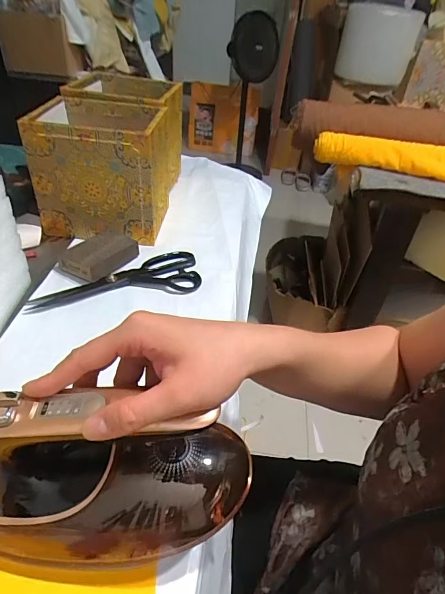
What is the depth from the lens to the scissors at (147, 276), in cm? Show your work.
Opposite edges: (26, 302), (201, 280)
Real size parallel to the image plane ≈ 25.2 cm
Size in the image = √((201 − 26)² + (302 − 280)²) = 176 px
Focal length ≈ 390 px
Depth = focal length × real size ÷ size in the image = 390 × 25.2 ÷ 176 = 55.8 cm
